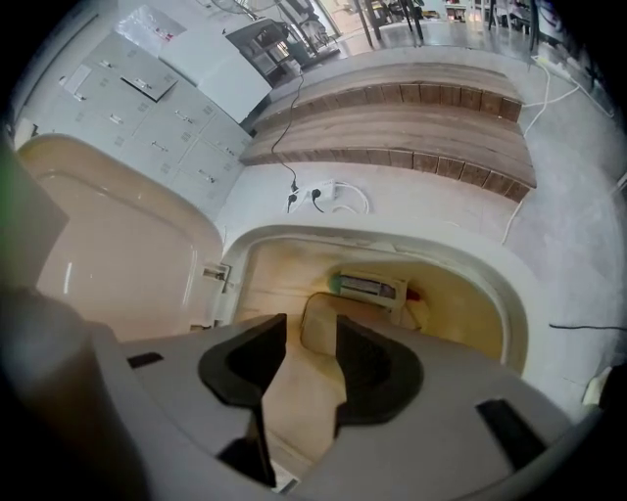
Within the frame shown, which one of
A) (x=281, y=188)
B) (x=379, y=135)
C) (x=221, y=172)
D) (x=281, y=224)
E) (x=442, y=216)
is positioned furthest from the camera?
(x=221, y=172)

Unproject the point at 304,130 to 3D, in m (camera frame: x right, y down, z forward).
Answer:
(-0.032, -0.669, 0.762)

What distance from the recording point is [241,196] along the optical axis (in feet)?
3.591

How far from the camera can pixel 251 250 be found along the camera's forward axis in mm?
157

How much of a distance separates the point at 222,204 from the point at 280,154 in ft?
2.621

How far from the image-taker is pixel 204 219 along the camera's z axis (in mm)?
128

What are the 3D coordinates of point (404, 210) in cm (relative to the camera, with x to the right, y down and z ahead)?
(32.3, -10.8, 45.0)

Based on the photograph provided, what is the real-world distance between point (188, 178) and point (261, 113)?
0.910 m

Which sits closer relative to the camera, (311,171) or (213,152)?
(311,171)

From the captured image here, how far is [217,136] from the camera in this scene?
998 mm

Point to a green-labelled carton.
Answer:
[371,286]

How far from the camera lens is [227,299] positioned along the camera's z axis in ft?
0.503

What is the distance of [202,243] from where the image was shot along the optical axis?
0.436ft

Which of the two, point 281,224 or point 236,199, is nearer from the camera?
point 281,224

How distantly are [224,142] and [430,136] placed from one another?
1.463 m

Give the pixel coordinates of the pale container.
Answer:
(318, 310)

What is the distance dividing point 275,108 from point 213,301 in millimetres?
1459

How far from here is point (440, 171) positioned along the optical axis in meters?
0.387

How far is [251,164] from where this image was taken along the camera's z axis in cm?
120.5
